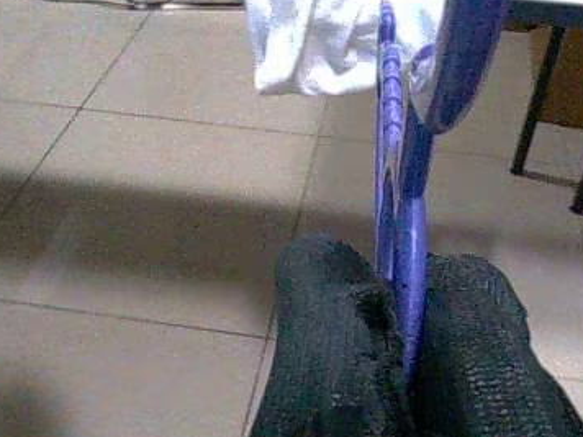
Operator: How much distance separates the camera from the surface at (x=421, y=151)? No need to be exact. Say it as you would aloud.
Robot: seven centimetres
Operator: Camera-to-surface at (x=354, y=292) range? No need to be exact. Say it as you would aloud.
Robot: eight centimetres
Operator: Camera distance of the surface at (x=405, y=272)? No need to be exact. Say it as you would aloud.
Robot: eight centimetres
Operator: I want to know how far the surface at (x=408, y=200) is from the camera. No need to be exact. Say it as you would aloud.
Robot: eight centimetres
